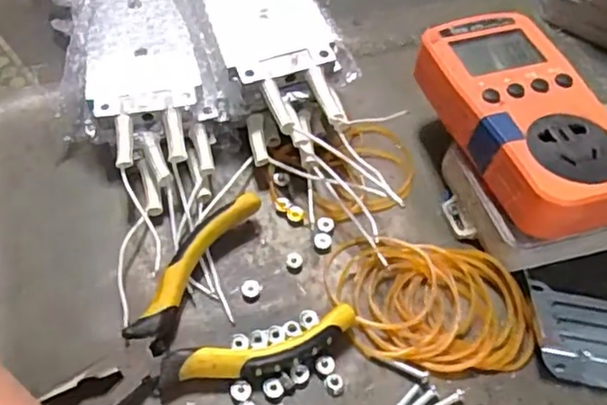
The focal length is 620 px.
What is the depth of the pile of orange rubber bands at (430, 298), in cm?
30.6
